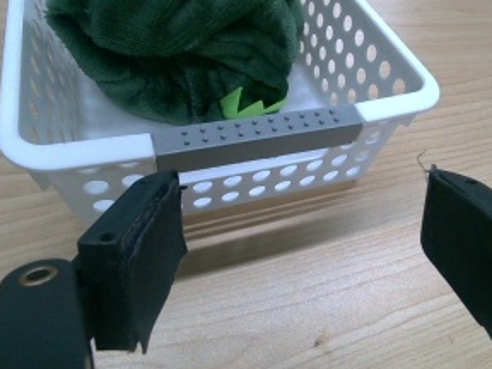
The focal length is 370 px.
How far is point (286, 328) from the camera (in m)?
0.168
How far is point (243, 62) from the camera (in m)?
0.203
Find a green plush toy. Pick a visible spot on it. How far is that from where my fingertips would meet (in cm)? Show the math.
Where the fingertips would meet: at (296, 197), depth ≈ 11.4 cm
Green plush toy: at (180, 35), depth ≈ 16.8 cm
Ahead = object depth - fingertip depth = 16.8 - 11.4 = 5.4 cm
Right of the fingertips ≈ -4.8 cm
Down from the fingertips ≈ -7.0 cm
Distance = √(ahead² + right² + down²) = √(5.4² + (-4.8)² + (-7.0)²) = 10.1 cm
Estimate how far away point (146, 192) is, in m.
0.087
